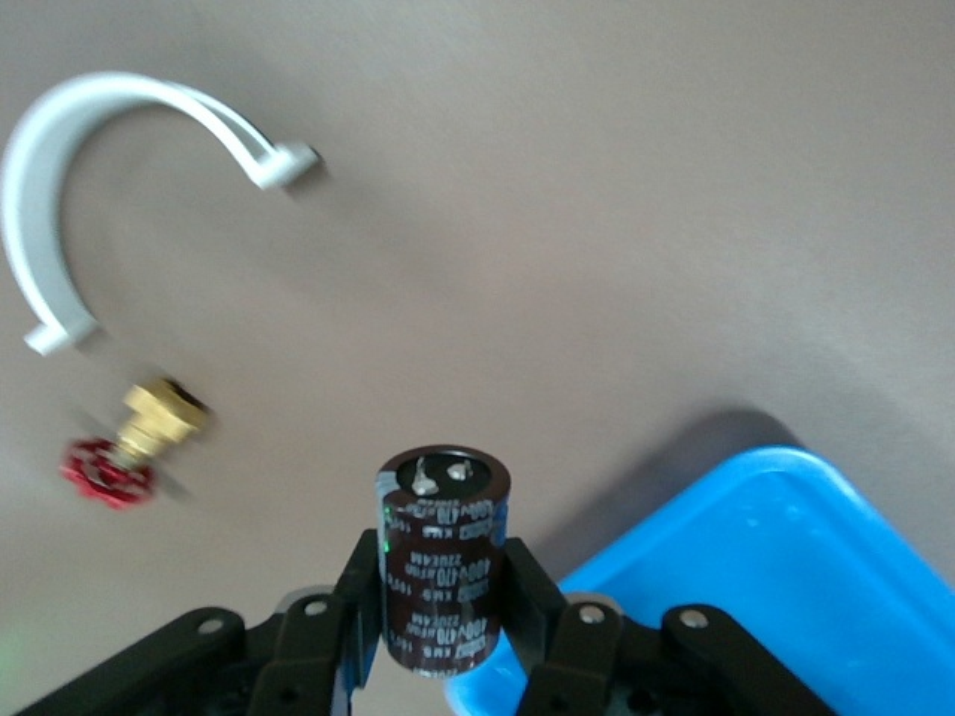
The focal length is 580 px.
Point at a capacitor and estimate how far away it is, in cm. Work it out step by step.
Location: (442, 492)
Endpoints: (443, 446), (443, 676)
Size in pixels = 676 − 446 = 230 px
Actual size ≈ 5.1 cm
Distance from the camera = focal length × actual size ÷ size in pixels = 580 × 5.1 ÷ 230 = 12.9 cm
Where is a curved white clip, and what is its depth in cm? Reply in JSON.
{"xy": [78, 105], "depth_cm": 28.4}
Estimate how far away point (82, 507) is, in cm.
38.6
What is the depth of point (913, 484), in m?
0.302
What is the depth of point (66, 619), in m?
0.419
